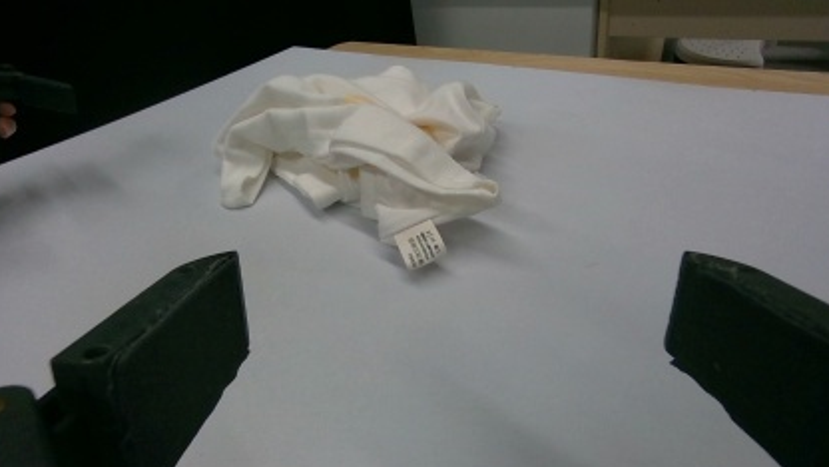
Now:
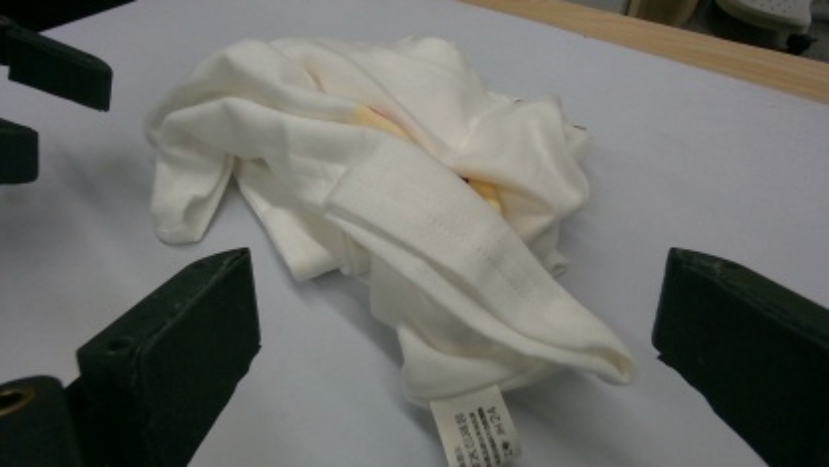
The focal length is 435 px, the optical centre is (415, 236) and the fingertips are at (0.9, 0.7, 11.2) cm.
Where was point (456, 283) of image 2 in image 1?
[401, 164]
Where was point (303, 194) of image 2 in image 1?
[317, 152]
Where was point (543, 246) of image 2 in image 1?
[468, 165]
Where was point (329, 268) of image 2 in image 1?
[336, 198]
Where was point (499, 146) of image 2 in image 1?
[428, 105]
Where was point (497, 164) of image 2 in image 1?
[427, 113]
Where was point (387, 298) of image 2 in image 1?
[368, 195]
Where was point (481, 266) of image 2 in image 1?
[414, 154]
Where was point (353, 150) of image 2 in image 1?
[344, 116]
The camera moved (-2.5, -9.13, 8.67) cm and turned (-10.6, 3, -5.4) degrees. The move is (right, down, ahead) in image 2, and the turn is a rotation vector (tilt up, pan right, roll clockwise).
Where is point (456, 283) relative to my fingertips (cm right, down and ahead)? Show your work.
Same point in image 1: (401, 164)
Lens distortion: small
With the camera's turn undone = (401, 164) rotated by (10.6, -3, 5.4) degrees = (388, 75)
Shift in y = 75 - 283 = -208 px
Pixels from centre = 75 - 236 = -161 px
Depth = (focal length * move down - pixels from centre * move ahead) / shift = (435 * (-9.13) - (-161) * 8.67) / (-208) = (-3971.55 - (-1395.87)) / (-208) = -2575.68 / (-208) = 12.4 cm
Right of the camera = (x - centre x) * depth / focal length = (456 - 415) * 12.4 / 435 = 1.2 cm
Down from the camera = (y - centre y) * depth / focal length = (283 - 236) * 12.4 / 435 = 1.3 cm
Offset = (right, down, depth) - fingertips = (1.2, 1.3, 12.4) - (0.9, 0.7, 11.2) = (0.3, 0.6, 1.2) cm
Is that point where the fingertips would close? maybe
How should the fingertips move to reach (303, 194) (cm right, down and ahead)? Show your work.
Same point in image 1: (317, 152)
Lens distortion: small
With the camera's turn undone = (317, 152) rotated by (10.6, -3, 5.4) degrees = (299, 52)
Shift in y = 52 - 194 = -142 px
Pixels from centre = 52 - 236 = -184 px
Depth = (focal length * move down - pixels from centre * move ahead) / shift = (435 * (-9.13) - (-184) * 8.67) / (-142) = (-3971.55 - (-1595.28)) / (-142) = -2376.27 / (-142) = 16.7 cm
Right of the camera = (x - centre x) * depth / focal length = (303 - 415) * 16.7 / 435 = -4.3 cm
Down from the camera = (y - centre y) * depth / focal length = (194 - 236) * 16.7 / 435 = -1.6 cm
Offset = (right, down, depth) - fingertips = (-4.3, -1.6, 16.7) - (0.9, 0.7, 11.2) = (-5.2, -2.3, 5.5) cm
Is that point where the fingertips would close? no
